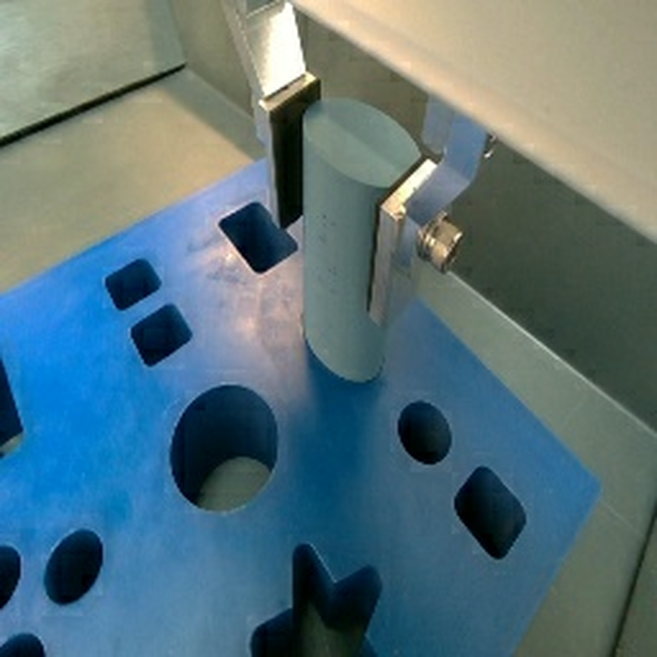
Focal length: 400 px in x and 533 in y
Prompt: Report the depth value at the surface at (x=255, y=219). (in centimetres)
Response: 24.7 cm

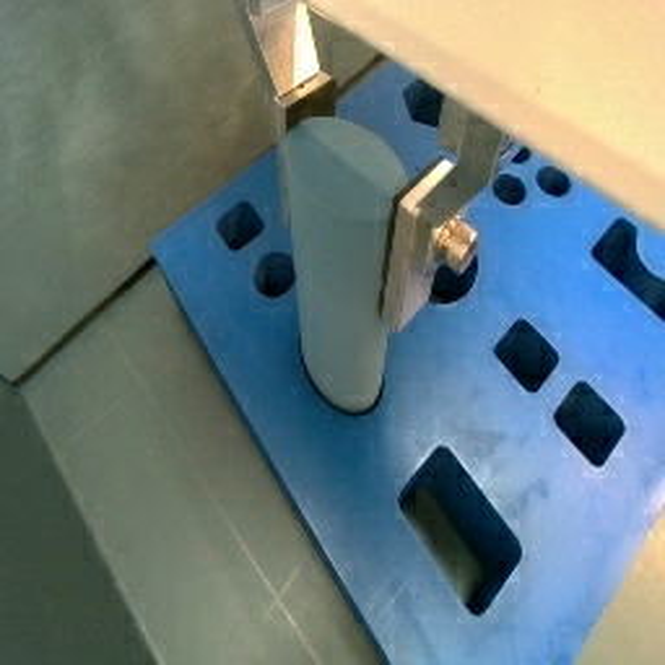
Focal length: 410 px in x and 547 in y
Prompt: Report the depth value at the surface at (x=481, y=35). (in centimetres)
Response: 6.7 cm

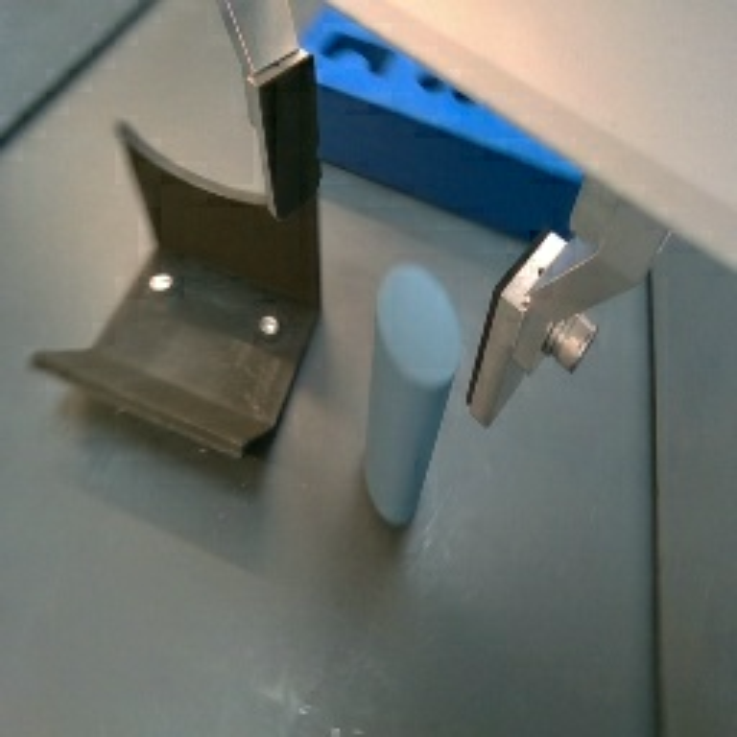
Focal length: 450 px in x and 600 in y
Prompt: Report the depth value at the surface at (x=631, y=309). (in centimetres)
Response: 30.4 cm

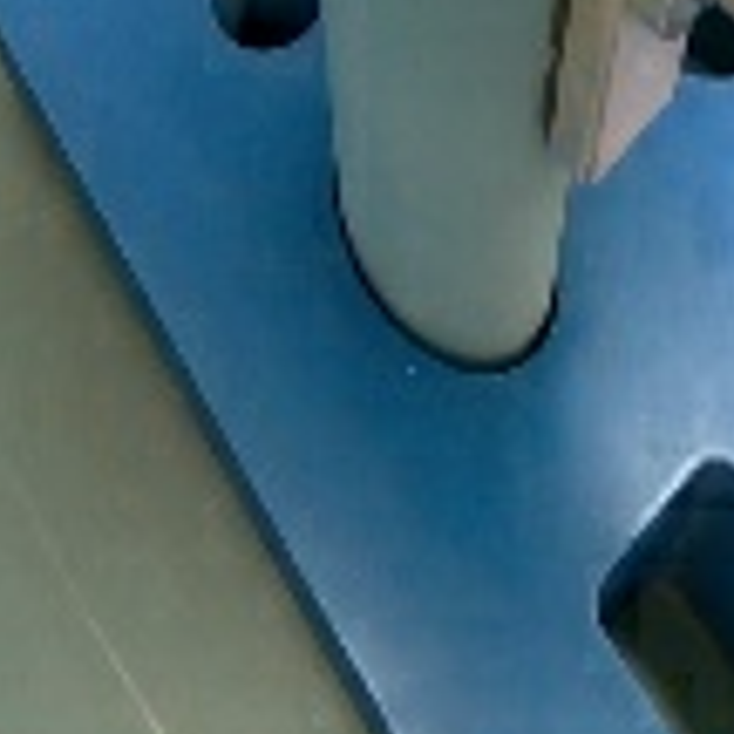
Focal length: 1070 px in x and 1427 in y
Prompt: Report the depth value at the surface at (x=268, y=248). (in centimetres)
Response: 17.9 cm

